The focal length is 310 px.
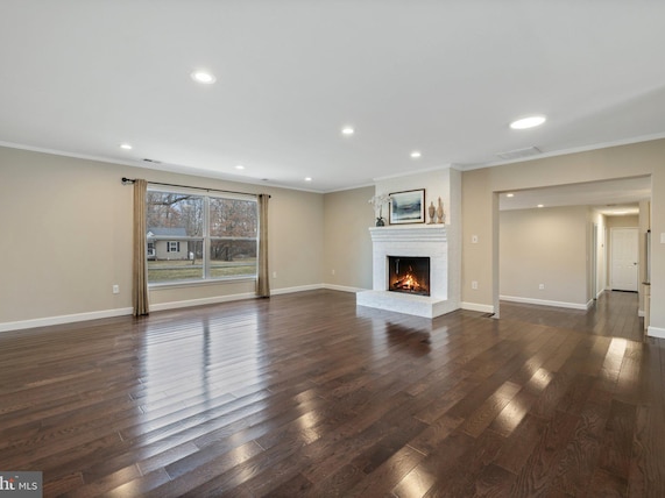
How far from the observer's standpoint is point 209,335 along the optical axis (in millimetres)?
4052

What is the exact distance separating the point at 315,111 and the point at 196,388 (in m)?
2.74

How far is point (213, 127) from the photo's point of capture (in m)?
3.59

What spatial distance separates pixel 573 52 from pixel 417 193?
3.65 metres

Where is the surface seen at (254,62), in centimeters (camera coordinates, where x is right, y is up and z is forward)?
(-56, 134, 226)

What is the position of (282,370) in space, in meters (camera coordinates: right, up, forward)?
(-0.47, -1.13, 2.92)

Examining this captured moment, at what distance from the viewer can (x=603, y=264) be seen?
31.3 feet

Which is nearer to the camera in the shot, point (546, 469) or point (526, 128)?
point (546, 469)

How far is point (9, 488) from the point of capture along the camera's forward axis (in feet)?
5.07

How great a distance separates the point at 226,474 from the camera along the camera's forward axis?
1.59 meters

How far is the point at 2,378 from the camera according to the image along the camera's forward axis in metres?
2.75

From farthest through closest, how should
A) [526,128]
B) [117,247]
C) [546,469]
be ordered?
[117,247]
[526,128]
[546,469]

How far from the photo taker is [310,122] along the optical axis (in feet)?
11.2

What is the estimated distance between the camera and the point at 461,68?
7.63 feet

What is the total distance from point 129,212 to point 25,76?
3.03 meters

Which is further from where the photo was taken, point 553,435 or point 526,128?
point 526,128

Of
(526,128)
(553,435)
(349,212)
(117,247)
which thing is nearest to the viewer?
(553,435)

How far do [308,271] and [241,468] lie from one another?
631 cm

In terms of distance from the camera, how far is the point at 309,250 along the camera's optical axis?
26.0 ft

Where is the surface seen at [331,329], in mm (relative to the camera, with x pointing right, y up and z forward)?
(-16, -1104, 4289)

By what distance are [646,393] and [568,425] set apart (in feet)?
3.36

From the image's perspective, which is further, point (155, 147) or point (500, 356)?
point (155, 147)

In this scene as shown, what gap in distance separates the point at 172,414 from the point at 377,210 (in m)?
5.09
